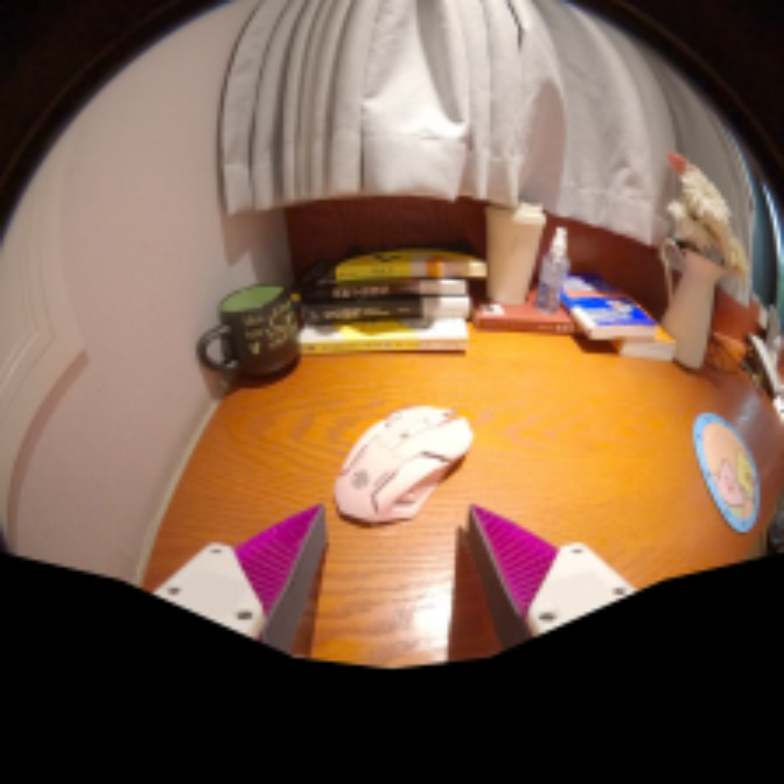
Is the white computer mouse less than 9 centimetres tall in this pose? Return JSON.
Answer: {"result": true}
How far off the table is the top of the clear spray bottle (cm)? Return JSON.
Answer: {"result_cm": 15.1}
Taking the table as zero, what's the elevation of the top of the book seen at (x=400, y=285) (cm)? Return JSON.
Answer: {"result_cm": 7.4}
